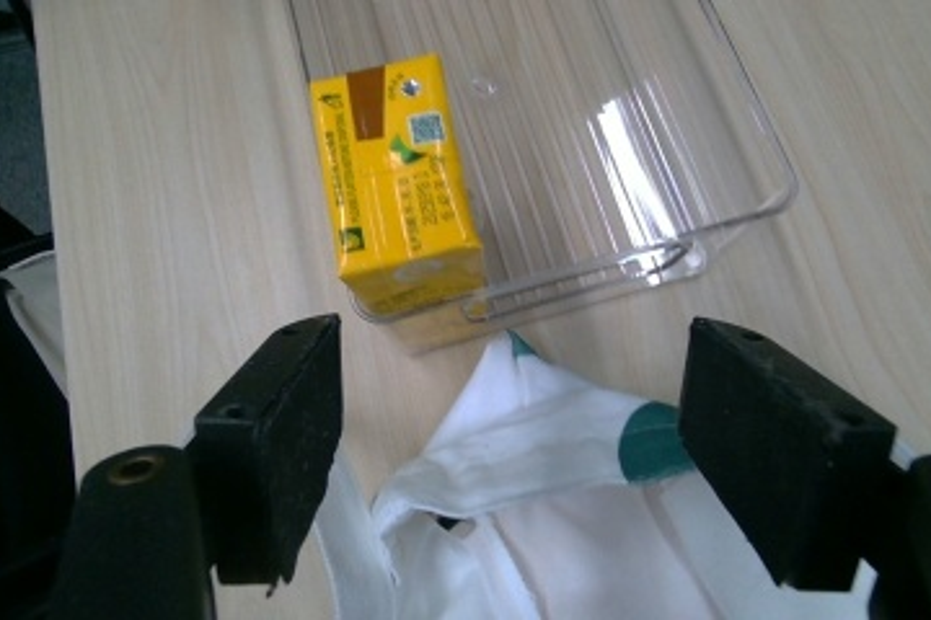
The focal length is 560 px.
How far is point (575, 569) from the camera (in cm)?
20.9
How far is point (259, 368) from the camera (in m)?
0.080
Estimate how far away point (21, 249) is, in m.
0.497
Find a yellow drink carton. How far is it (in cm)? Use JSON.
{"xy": [409, 257], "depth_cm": 15.3}
